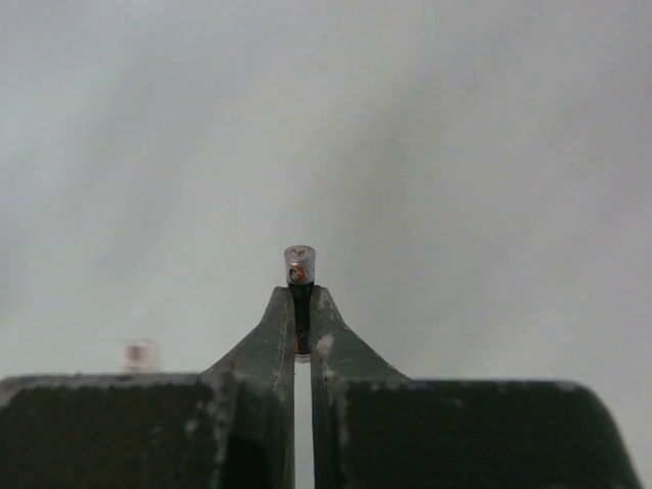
Tell me which of the surface at (493, 197) and the surface at (1, 33) is more distant from the lens. The surface at (1, 33).
Can you tell how far the surface at (155, 175) is from the camera, in cm? Round it. About 37 cm.
The surface at (98, 130) and the surface at (638, 206): which one is nearer to the camera? The surface at (638, 206).
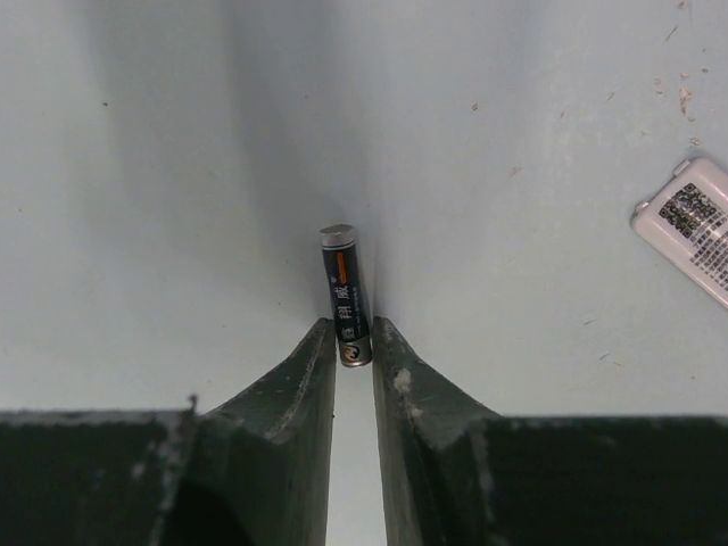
Tell me which of the surface at (354, 354) and the surface at (584, 123) is more distant from the lens. The surface at (354, 354).
Can you tell how far the surface at (568, 228) is from the camera, in cm? Round it. About 14 cm.
The surface at (544, 223) and the surface at (118, 400): which one is nearer to the camera? The surface at (544, 223).
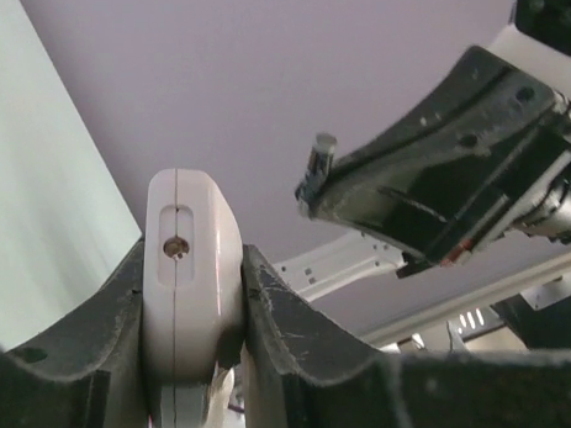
Tell me which of the surface at (133, 35) and the surface at (141, 422) is more distant from the lens. The surface at (133, 35).
Can you tell how far the surface at (354, 300) is from the camera, in cm? Round it. About 89 cm.
The surface at (109, 411) and the surface at (100, 43): which one is nearer to the camera? The surface at (109, 411).
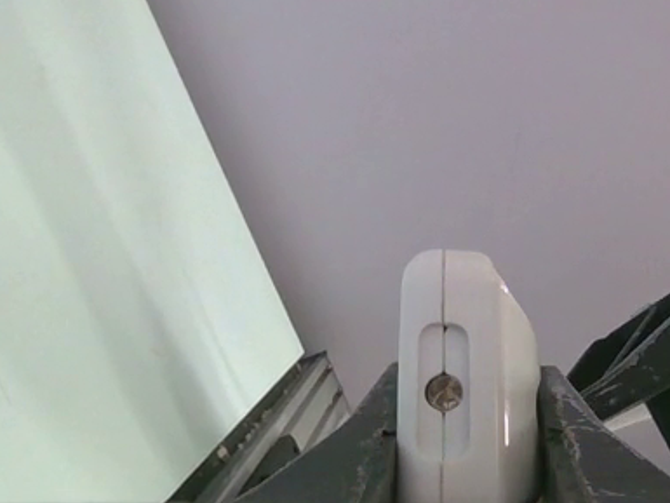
Tell me which of the surface at (583, 408) and the surface at (96, 157) is more distant from the lens. The surface at (96, 157).
Can you tell how far the surface at (554, 174) is from the camera, in cm? Round it. About 77 cm.
The surface at (399, 430) and the surface at (615, 242): which one is nearer to the camera? The surface at (399, 430).
